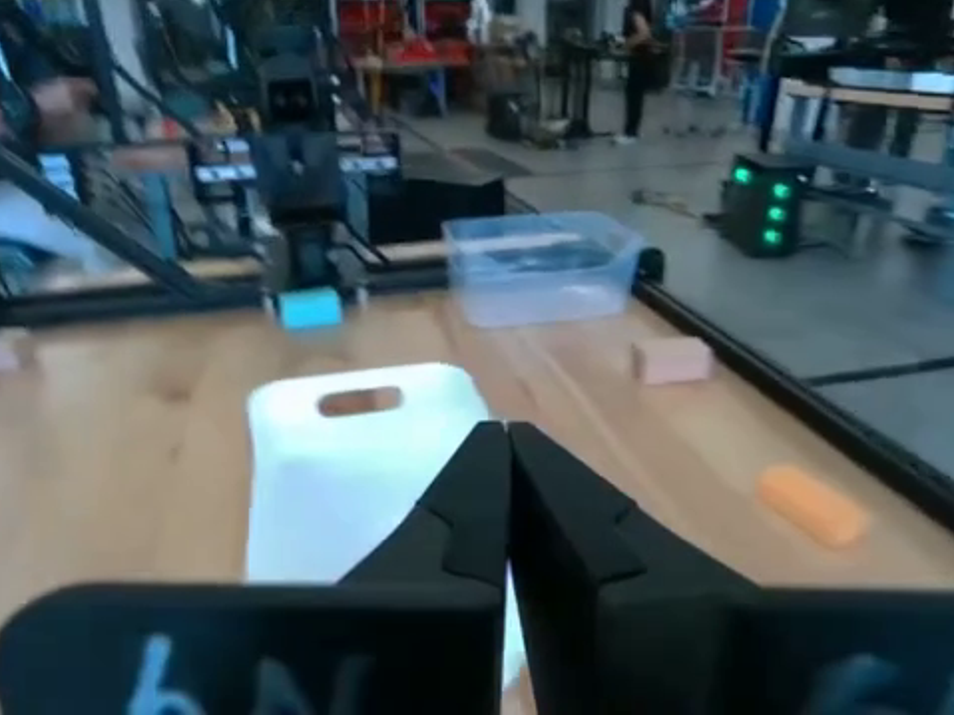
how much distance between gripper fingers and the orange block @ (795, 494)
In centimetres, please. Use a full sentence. Measured at the fingertips, my distance to the orange block @ (795, 494) is 38.6 centimeters.
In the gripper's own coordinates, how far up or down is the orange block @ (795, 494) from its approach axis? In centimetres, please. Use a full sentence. The up/down offset of the orange block @ (795, 494) from the tool axis, in the end effector's frame, is 17.5 centimeters down.
